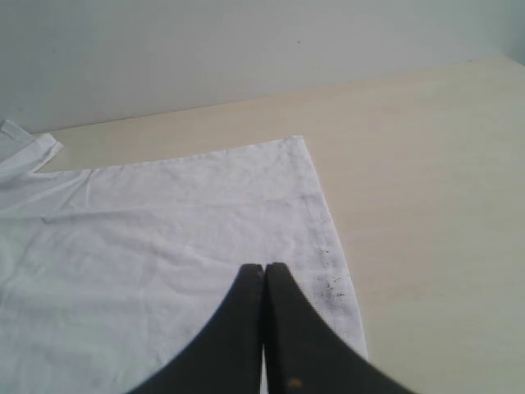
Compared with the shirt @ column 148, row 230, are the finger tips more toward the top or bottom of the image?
bottom
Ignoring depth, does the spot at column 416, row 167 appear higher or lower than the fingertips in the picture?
higher
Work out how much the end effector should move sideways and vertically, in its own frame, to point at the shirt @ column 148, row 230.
4.6 in to the left, then 4.8 in down
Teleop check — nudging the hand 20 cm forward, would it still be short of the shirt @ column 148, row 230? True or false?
true
